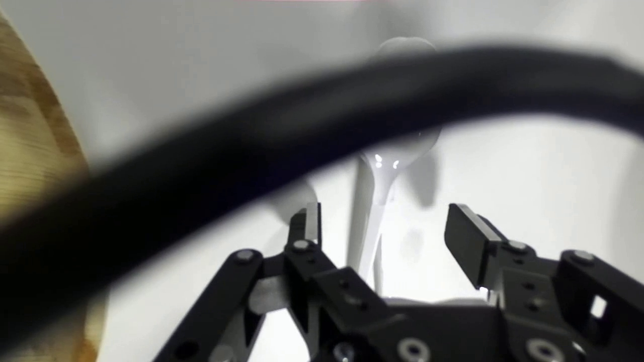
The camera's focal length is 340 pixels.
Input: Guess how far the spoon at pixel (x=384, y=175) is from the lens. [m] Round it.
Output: 0.17 m.
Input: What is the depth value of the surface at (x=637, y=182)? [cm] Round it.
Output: 20 cm.
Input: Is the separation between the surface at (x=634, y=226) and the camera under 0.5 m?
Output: Yes.
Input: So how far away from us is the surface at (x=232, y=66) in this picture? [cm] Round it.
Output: 14 cm.
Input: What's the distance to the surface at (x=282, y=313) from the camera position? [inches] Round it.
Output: 7 in.
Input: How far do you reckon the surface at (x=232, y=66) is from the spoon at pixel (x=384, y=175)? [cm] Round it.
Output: 8 cm.
